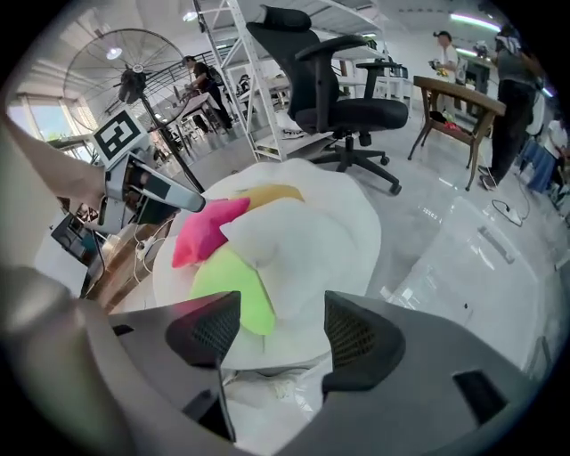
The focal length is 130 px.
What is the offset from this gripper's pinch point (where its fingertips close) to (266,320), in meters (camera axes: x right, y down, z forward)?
(-0.024, 0.117, 0.097)

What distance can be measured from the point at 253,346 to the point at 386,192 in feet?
2.97

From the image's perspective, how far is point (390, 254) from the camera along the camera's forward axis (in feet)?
1.50

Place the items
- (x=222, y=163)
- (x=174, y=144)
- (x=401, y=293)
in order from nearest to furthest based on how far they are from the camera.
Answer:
(x=401, y=293) → (x=174, y=144) → (x=222, y=163)

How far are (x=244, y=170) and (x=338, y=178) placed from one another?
522mm

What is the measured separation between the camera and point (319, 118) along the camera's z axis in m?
0.45

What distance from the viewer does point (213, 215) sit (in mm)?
376

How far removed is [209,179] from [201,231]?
1166 mm

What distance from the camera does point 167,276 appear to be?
39.7 centimetres

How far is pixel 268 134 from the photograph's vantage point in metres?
1.34

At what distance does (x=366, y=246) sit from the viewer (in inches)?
10.69

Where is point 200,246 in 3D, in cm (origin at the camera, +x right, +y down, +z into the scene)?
(-20.6, 5.8, 30.0)

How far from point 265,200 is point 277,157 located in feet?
2.28

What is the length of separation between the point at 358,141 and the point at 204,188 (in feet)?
5.51

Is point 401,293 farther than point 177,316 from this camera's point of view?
Yes

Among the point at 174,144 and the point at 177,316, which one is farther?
the point at 174,144

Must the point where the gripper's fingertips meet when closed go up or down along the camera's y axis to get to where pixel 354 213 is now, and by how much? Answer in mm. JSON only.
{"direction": "up", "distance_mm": 78}

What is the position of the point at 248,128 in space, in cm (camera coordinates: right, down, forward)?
(-34.1, -90.4, 112.2)

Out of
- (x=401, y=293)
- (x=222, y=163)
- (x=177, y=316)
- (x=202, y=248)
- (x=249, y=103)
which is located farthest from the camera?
(x=222, y=163)

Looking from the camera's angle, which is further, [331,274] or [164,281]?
[164,281]

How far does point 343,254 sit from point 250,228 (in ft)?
0.67

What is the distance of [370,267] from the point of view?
0.25 m

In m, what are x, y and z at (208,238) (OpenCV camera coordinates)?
(-0.198, 0.041, 0.326)

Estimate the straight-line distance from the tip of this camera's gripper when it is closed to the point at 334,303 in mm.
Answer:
50

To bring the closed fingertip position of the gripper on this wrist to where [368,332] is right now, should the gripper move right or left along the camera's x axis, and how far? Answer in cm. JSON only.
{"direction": "right", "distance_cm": 4.5}

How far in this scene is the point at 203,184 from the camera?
1.24m

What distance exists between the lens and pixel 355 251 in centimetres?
27.5
